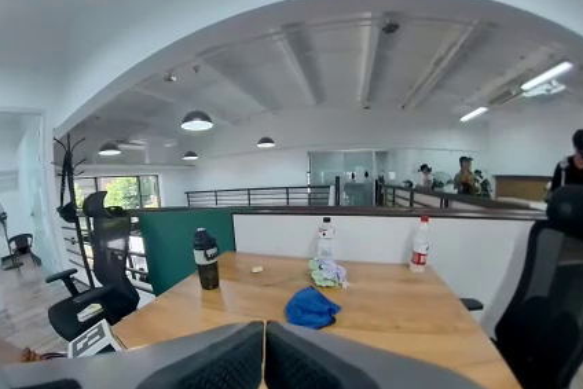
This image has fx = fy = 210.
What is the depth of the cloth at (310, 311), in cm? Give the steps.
Physical span ≈ 11.5 cm
Endpoints: (292, 298), (328, 324)
Span in the image = √((328 − 292)² + (324 − 298)²) = 44 px
Distance = focal length × physical span / span in the image = 210 × 11.5 / 44 = 54.9 cm
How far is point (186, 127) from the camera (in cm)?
300.9
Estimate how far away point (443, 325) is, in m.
0.41
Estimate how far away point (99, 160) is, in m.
4.60
